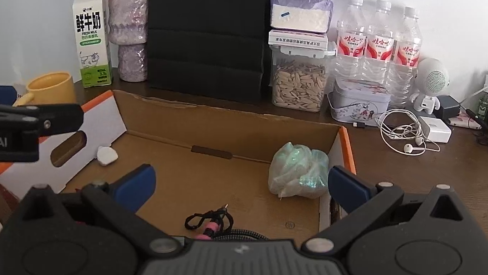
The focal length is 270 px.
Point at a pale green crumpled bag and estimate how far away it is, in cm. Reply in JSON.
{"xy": [297, 170], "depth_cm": 25.9}
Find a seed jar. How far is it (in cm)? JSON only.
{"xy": [299, 85], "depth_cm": 47.5}
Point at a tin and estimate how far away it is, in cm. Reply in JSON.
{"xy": [360, 101], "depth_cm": 44.0}
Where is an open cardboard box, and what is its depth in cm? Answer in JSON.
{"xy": [228, 117], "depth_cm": 33.0}
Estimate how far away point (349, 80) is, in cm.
48.4
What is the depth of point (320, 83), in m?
0.463
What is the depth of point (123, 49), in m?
0.562
